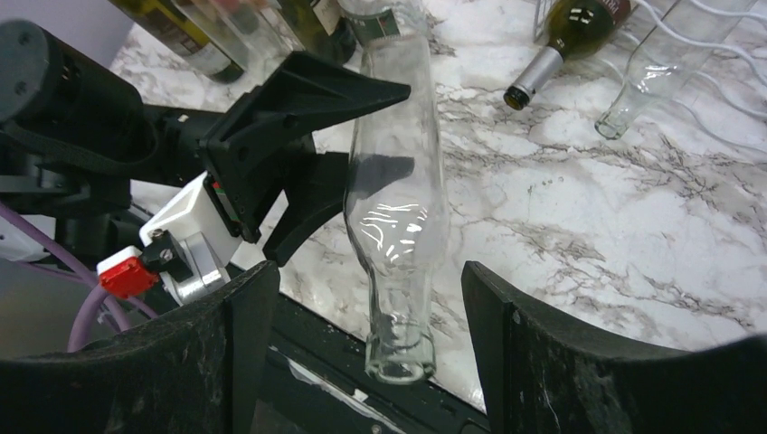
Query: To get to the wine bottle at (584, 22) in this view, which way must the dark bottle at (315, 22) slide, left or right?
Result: right
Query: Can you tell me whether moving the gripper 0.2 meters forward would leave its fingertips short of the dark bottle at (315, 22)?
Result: yes
